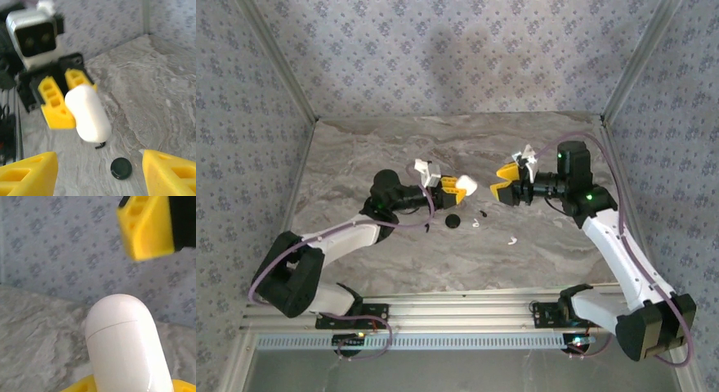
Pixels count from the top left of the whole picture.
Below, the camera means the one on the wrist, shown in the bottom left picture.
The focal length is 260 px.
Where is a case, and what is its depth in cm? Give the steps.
Location: (128, 367)
Opposite edges: (94, 378), (165, 359)
Size in the image = √((165 - 94)² + (378 - 359)²) = 73 px
Real size ≈ 1.9 cm
Distance = focal length × real size / size in the image = 260 × 1.9 / 73 = 6.8 cm
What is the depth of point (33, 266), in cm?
77.3
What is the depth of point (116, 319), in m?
0.069
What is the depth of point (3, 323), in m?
0.552
